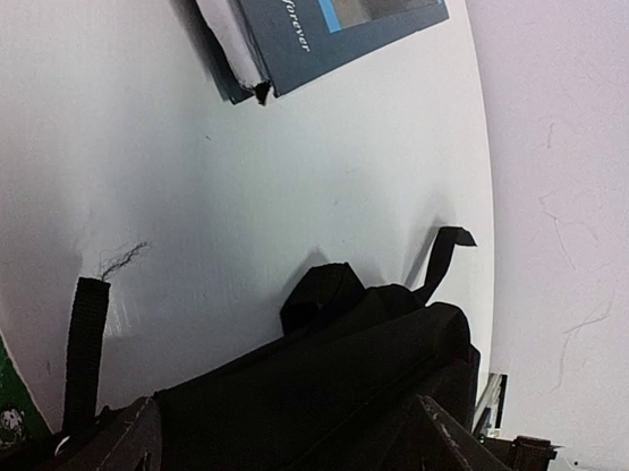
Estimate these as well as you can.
Depth reading at point (495, 200)? [cm] Number only.
63.9
is point (591, 327) further away than 80 cm from cam
True or false?
False.
Of point (523, 457) and point (32, 395), which has the smaller depth?
point (32, 395)
Let me know whether point (602, 92) is farther from the camera than 20 cm. True or false?
True.
Given 20 cm, is point (124, 208) nearer the camera than that? True or false?
True.
